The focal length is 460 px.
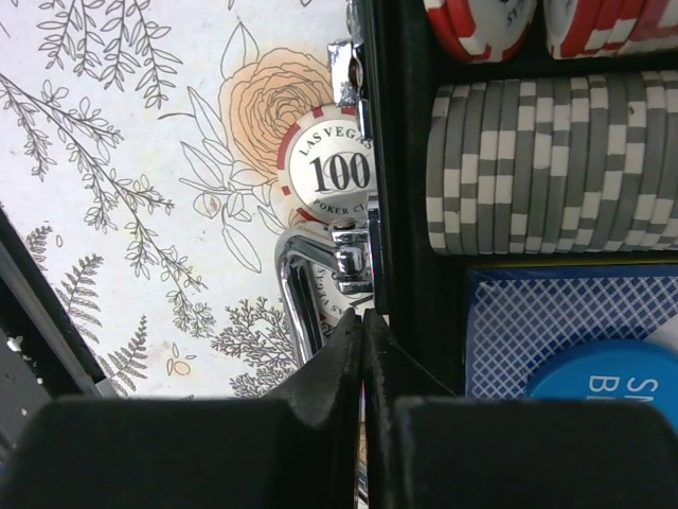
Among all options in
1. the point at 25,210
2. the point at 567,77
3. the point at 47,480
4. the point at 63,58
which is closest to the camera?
the point at 47,480

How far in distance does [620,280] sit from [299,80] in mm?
102

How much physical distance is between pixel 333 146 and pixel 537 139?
6.4cm

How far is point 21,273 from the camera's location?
188mm

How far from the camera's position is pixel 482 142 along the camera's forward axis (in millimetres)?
91

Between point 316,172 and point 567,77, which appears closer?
point 567,77

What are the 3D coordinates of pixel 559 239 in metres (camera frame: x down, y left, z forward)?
(-0.003, -0.048, 0.097)

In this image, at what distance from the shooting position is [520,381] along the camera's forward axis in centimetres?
13.1

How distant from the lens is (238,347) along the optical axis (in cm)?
18.5

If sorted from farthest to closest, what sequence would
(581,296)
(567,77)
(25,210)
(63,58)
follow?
(25,210) > (63,58) > (581,296) > (567,77)

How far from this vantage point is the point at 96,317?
0.190 metres

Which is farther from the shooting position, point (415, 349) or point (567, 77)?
point (415, 349)

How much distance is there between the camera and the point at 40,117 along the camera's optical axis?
152 millimetres

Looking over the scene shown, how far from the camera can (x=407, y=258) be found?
0.112 metres

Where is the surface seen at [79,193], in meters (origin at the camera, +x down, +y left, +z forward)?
(-0.021, 0.089, 0.163)

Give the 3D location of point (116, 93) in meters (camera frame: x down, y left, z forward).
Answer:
(-0.049, 0.068, 0.144)

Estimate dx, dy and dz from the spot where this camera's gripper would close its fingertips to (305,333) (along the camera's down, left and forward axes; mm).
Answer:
(8, 20, 16)

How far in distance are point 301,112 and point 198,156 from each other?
0.037 m

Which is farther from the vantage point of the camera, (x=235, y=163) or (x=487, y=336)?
(x=235, y=163)

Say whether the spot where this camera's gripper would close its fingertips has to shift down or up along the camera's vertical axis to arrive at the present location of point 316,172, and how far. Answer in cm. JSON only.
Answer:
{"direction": "up", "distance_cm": 4.5}

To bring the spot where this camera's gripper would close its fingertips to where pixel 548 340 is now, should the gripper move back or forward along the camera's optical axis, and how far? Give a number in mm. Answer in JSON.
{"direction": "back", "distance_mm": 26}

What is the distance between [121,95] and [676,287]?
166mm

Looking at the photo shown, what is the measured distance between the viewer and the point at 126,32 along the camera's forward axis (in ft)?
0.441

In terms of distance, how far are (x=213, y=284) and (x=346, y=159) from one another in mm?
71

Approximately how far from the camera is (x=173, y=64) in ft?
0.447

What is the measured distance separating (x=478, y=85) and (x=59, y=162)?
5.45 inches

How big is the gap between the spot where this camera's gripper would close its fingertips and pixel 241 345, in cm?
6.1
